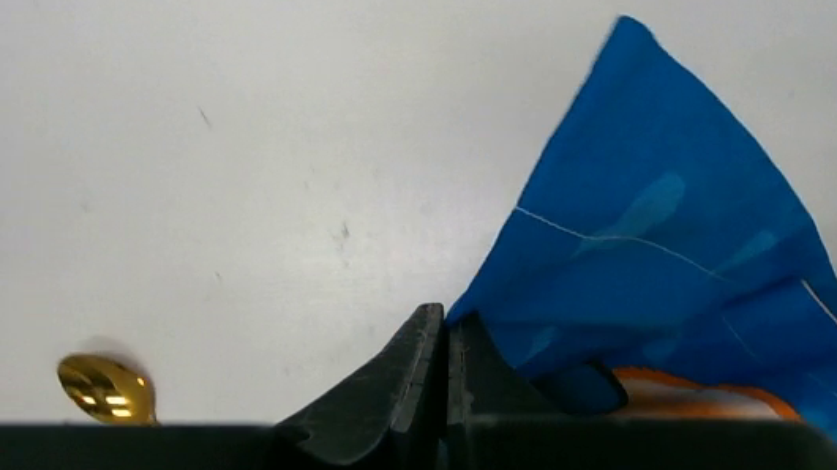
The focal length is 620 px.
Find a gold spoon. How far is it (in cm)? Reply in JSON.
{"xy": [108, 388], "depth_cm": 42.4}
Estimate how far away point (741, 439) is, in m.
0.034
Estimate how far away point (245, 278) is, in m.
0.450
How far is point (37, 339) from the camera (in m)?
0.448
